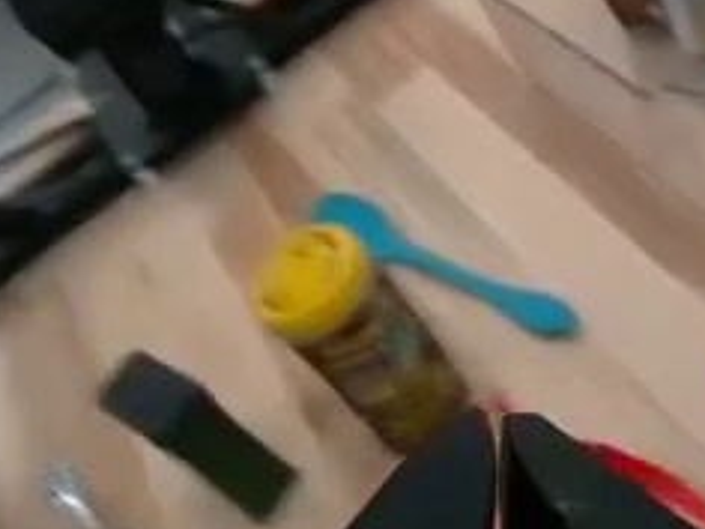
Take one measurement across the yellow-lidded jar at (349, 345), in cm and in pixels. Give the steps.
Real span ≈ 4.1 cm
Edges: (324, 371), (398, 297)
Apparent span = sqrt((398 - 324)^2 + (371 - 297)^2) = 105 px
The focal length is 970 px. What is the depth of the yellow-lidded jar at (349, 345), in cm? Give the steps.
Distance = focal length * real span / apparent span = 970 * 4.1 / 105 = 37.9 cm
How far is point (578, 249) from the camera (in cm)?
46.8
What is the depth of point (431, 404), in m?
0.42
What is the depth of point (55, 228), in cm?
68.5
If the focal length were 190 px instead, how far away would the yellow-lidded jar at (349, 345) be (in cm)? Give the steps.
Distance = focal length * real span / apparent span = 190 * 4.1 / 105 = 7.4 cm
